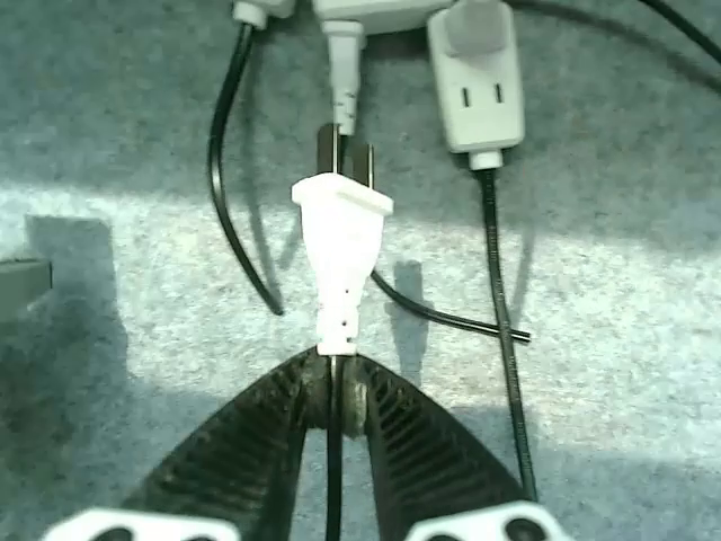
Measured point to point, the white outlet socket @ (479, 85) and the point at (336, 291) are 10.5 centimetres apart.
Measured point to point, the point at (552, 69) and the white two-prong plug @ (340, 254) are 13.4 centimetres apart.
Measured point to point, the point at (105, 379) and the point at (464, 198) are 17.4 centimetres apart.
